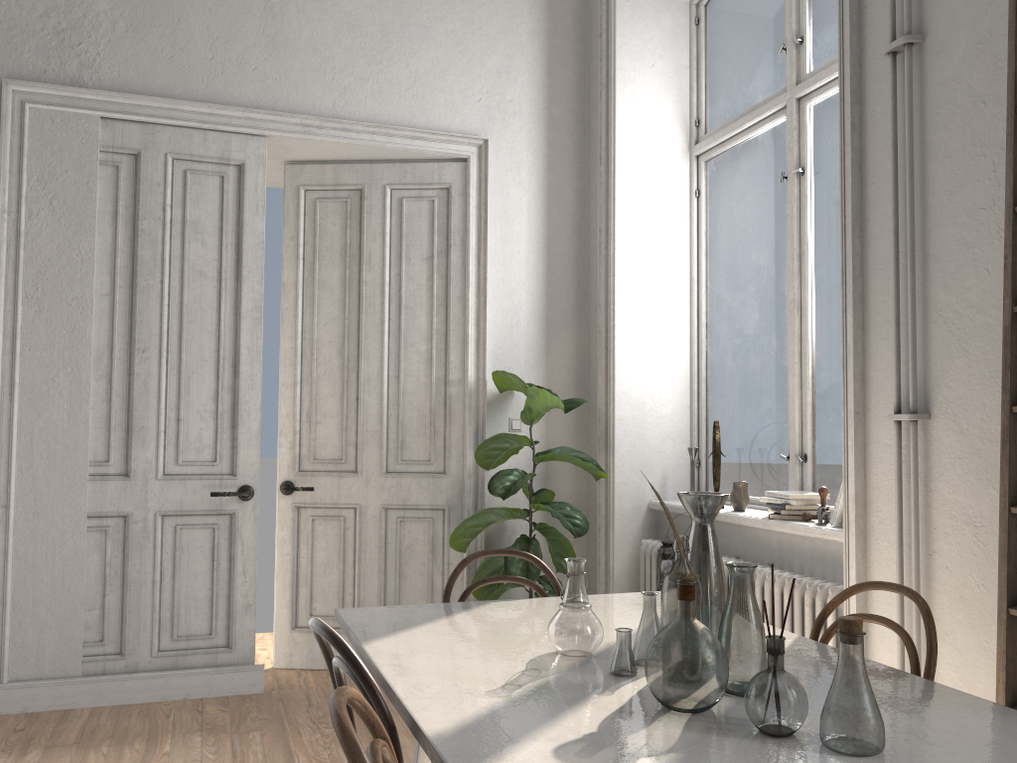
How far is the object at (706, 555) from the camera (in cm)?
199.2
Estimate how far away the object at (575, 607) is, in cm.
207.1
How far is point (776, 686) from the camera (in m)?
1.482
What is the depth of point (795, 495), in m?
3.756
